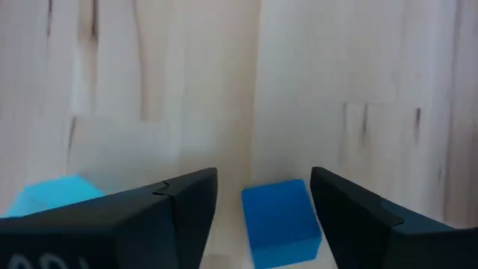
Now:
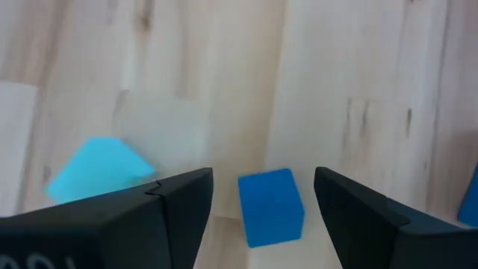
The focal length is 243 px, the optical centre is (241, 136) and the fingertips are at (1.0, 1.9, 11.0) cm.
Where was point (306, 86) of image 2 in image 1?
[291, 90]
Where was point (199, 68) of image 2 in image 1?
[162, 80]
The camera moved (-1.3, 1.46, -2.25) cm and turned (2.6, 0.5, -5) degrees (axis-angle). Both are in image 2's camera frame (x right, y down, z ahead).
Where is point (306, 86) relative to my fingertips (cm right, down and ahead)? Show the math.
In image 1: (291, 90)
Lens distortion: small
Corrected for the turn = (291, 90) rotated by (-2.6, -0.5, 5) degrees = (292, 106)
Disparity in y = 106 - 86 = 20 px
Pixels from centre = 106 - 136 = -30 px
Depth = (focal length · move down - pixels from centre · move ahead) / disparity = (243 · 1.46 - (-30) · (-2.25)) / 20 = (354.78 - 67.5) / 20 = 287.28 / 20 = 14.4 cm
Right of the camera = (x - centre x) · depth / focal length = (306 - 241) · 14.4 / 243 = 3.9 cm
Down from the camera = (y - centre y) · depth / focal length = (86 - 136) · 14.4 / 243 = -3.0 cm
Offset = (right, down, depth) - fingertips = (3.9, -3.0, 14.4) - (1.0, 1.9, 11.0) = (2.9, -4.9, 3.4) cm
Between the fingers? no
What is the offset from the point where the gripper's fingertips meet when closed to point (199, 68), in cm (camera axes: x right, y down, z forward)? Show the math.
In image 1: (162, 80)
Lens distortion: small
Corrected for the turn = (162, 80) rotated by (-2.6, -0.5, 5) degrees = (165, 85)
Disparity in x = 165 - 199 = -34 px
Pixels from centre = 165 - 241 = -76 px
Depth = (focal length · move right - pixels from centre · move ahead) / disparity = (243 · (-1.3) - (-76) · (-2.25)) / (-34) = (-315.9 - 171) / (-34) = -486.9 / (-34) = 14.3 cm
Right of the camera = (x - centre x) · depth / focal length = (199 - 241) · 14.3 / 243 = -2.5 cm
Down from the camera = (y - centre y) · depth / focal length = (68 - 136) · 14.3 / 243 = -4.0 cm
Offset = (right, down, depth) - fingertips = (-2.5, -4.0, 14.3) - (1.0, 1.9, 11.0) = (-3.5, -5.9, 3.3) cm
Between the fingers? no
